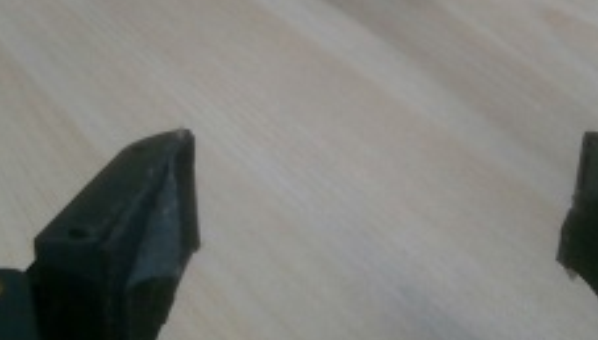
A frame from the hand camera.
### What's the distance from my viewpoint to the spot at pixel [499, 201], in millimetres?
approximately 165 millimetres

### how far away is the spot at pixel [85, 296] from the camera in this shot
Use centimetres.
approximately 6.9 centimetres

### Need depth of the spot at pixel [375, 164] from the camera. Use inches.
approximately 7.0 inches

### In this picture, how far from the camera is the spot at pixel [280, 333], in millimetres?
approximately 155 millimetres

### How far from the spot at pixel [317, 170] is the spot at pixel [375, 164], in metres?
approximately 0.018 metres

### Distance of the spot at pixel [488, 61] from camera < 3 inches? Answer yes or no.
no

